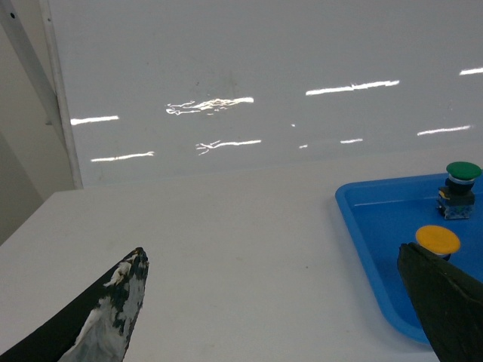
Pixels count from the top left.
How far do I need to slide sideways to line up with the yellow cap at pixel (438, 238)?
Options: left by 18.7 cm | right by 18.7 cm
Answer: right by 18.7 cm
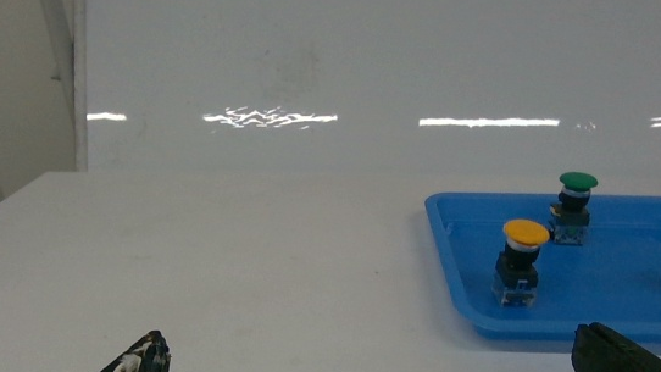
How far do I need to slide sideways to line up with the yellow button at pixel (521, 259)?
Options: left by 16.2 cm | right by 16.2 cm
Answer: right by 16.2 cm
